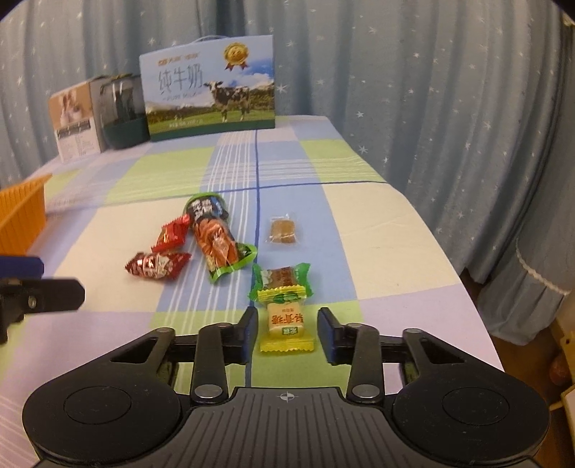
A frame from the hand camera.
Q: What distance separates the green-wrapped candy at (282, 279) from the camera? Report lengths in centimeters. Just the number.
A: 18.7
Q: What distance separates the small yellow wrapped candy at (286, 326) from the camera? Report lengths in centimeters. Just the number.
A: 16.1
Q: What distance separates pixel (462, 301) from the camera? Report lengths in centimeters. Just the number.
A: 18.0
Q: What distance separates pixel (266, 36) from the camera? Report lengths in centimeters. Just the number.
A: 39.9
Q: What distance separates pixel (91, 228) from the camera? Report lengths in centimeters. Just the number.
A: 26.5
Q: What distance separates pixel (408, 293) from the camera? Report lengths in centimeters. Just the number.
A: 19.2
